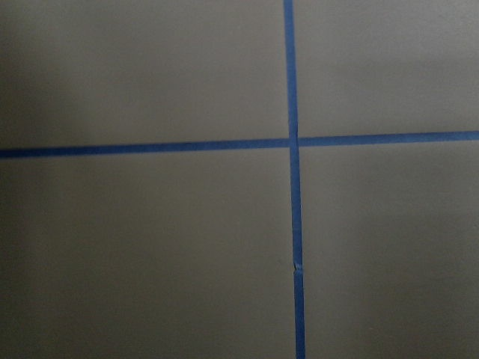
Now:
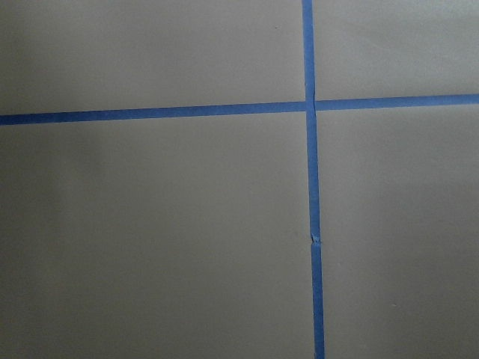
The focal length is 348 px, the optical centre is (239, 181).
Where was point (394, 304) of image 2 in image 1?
[370, 328]
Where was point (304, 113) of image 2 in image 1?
[288, 149]
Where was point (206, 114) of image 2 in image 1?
[195, 149]
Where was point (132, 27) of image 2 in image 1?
[125, 67]
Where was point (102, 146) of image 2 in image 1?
[97, 179]
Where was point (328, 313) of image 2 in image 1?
[309, 335]
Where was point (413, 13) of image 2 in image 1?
[391, 55]
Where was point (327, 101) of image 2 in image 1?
[309, 138]
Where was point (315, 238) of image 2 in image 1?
[297, 266]
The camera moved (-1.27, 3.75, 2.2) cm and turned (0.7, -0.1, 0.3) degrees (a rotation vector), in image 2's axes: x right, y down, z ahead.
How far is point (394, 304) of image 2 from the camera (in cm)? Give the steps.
Match in image 1: (370, 328)
Lens distortion: small
Corrected for the turn = (370, 328) rotated by (-0.7, 0.1, -0.3) degrees = (372, 332)
Shift in y = 332 - 304 = 28 px
Pixels from centre = 332 - 181 = 151 px
Depth = (focal length · move down - pixels from centre · move ahead) / shift = (348 · 3.75 - 151 · 2.2) / 28 = (1305 - 332.2) / 28 = 972.8 / 28 = 34.7 cm
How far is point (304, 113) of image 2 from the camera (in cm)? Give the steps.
Match in image 1: (288, 149)
Lens distortion: small
Corrected for the turn = (288, 149) rotated by (-0.7, 0.1, -0.3) degrees = (288, 153)
Shift in y = 153 - 113 = 40 px
Pixels from centre = 153 - 181 = -28 px
Depth = (focal length · move down - pixels from centre · move ahead) / shift = (348 · 3.75 - (-28) · 2.2) / 40 = (1305 - (-61.6)) / 40 = 1366.6 / 40 = 34.2 cm
